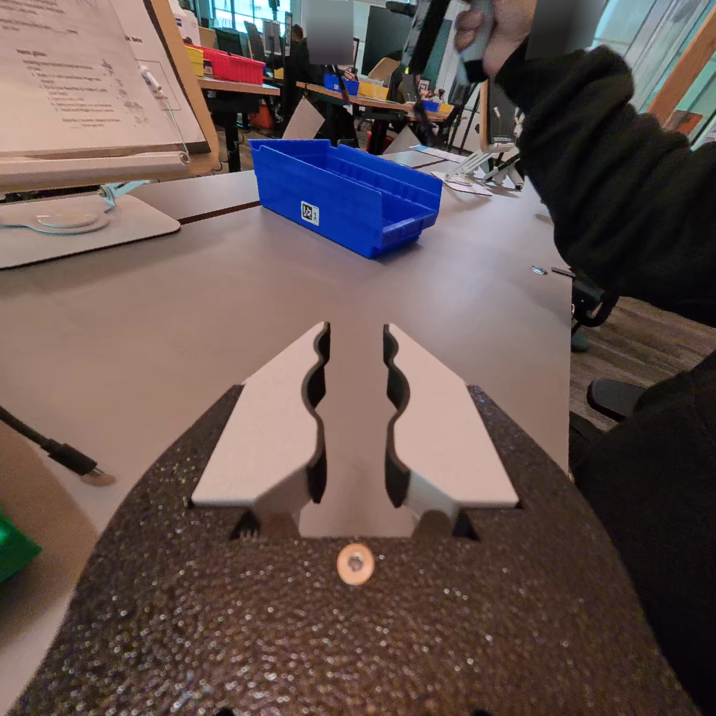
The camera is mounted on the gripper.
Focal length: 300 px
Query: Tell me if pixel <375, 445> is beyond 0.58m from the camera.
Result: no
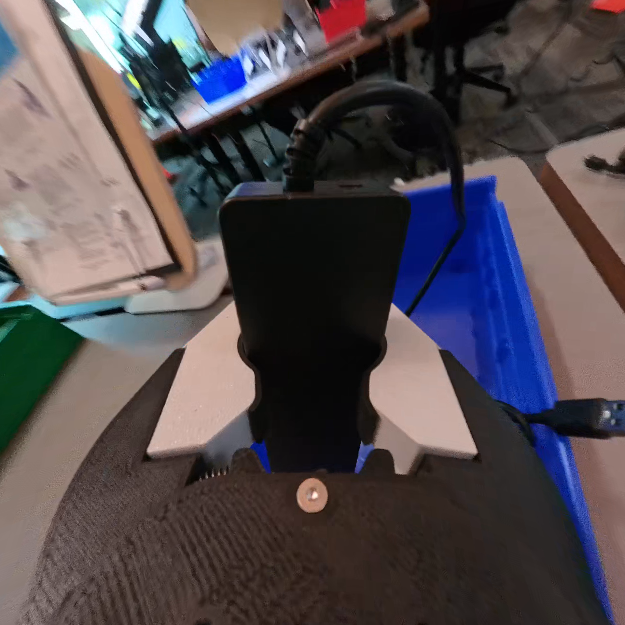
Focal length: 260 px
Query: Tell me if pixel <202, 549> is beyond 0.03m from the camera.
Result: yes
